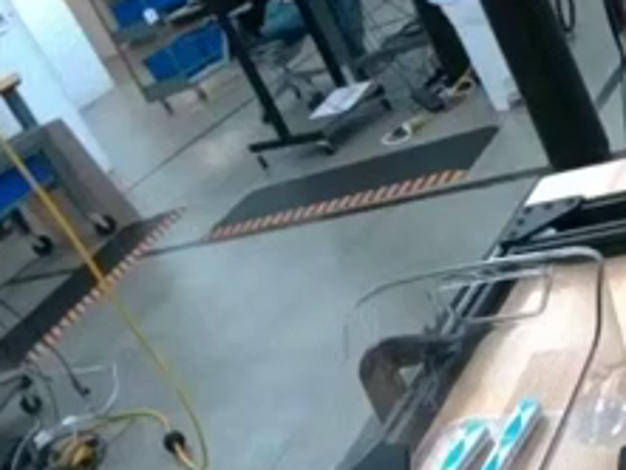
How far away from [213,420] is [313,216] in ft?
4.713

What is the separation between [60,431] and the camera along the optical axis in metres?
3.165

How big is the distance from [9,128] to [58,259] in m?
0.734

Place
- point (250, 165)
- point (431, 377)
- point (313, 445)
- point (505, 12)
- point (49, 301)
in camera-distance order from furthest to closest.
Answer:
point (250, 165) > point (49, 301) > point (313, 445) > point (505, 12) > point (431, 377)

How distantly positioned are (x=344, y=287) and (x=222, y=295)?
0.688 metres

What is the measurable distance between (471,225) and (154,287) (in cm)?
162.5

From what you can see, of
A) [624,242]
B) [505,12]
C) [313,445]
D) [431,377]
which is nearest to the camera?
[431,377]

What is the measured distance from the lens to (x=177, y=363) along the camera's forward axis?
131.19 inches

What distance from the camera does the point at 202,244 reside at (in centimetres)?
444.5

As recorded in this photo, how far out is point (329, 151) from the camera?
475.5cm

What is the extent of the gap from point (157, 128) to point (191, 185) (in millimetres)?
841

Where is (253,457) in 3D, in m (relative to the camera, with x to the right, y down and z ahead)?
(-0.158, 0.608, 2.505)

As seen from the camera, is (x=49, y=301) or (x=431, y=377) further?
(x=49, y=301)

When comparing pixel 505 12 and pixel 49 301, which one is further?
pixel 49 301

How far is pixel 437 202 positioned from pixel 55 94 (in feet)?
9.287

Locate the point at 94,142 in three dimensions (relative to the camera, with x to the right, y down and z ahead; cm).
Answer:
(-125.3, -52.5, 565.6)

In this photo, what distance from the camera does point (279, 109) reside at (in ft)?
17.270

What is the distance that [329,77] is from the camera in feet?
17.591

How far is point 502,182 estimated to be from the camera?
11.167ft

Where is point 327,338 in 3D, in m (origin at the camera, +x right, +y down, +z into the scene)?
(0.051, 0.335, 2.960)

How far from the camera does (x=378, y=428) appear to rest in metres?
0.622

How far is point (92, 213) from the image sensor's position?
519.8cm

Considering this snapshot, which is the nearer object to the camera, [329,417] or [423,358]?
[423,358]
